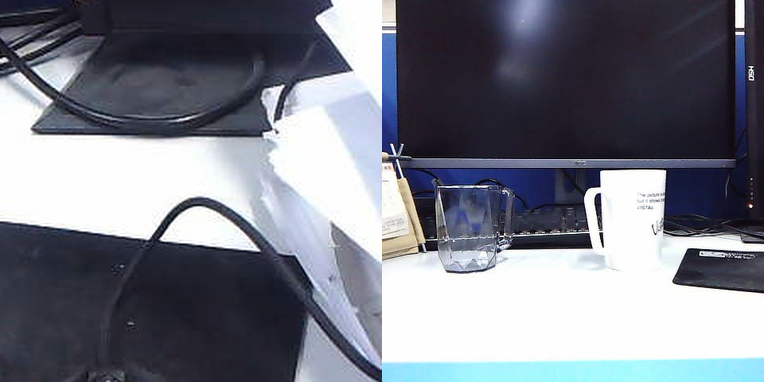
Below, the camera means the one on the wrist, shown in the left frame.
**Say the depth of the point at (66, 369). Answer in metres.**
0.283 metres.

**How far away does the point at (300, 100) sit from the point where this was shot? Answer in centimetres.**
41.8 centimetres.

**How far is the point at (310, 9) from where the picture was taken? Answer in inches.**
17.1 inches.

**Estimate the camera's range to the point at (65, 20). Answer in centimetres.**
55.0 centimetres.

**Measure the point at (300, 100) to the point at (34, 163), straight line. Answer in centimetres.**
14.6 centimetres.

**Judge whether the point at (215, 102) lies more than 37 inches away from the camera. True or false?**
False.

